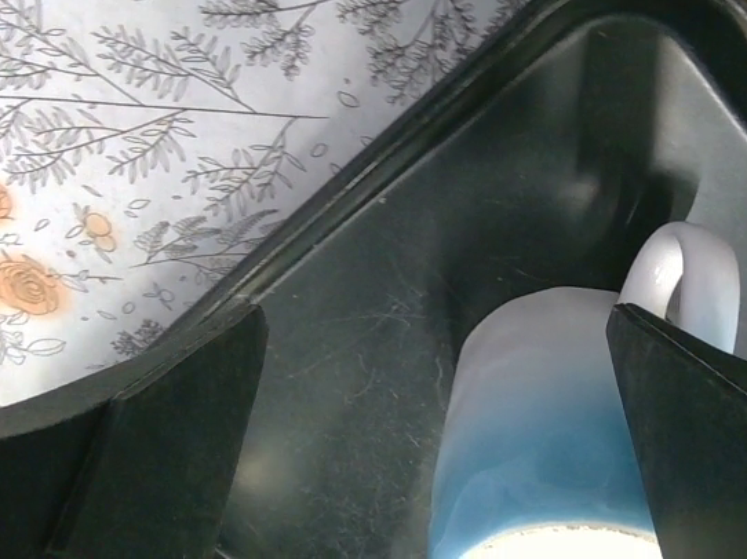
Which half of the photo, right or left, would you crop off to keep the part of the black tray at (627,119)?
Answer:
left
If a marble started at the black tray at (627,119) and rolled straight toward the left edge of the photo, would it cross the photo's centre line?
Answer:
yes
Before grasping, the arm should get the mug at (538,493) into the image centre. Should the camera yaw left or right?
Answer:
right
